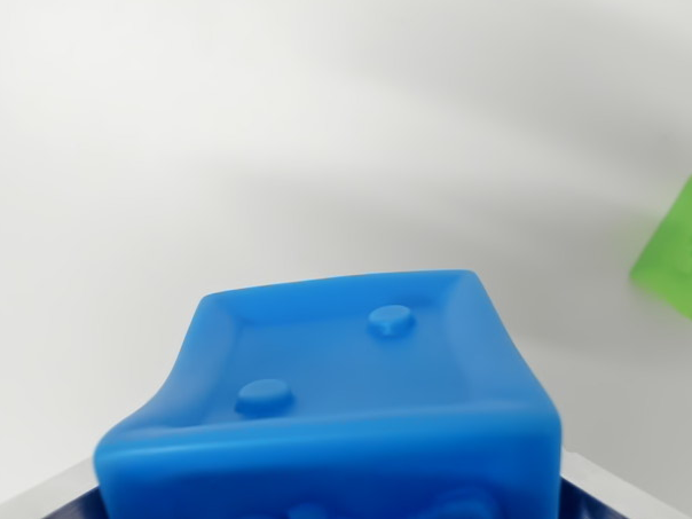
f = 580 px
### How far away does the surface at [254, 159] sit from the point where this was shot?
Approx. 269 millimeters.

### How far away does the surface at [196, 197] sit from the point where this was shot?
Approx. 274 millimeters.

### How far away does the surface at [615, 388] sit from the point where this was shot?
Approx. 297 millimeters.

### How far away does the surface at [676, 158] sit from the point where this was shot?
Approx. 266 millimeters.

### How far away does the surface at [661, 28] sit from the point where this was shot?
Approx. 251 millimeters.

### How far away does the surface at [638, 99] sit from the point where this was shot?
Approx. 259 millimeters.

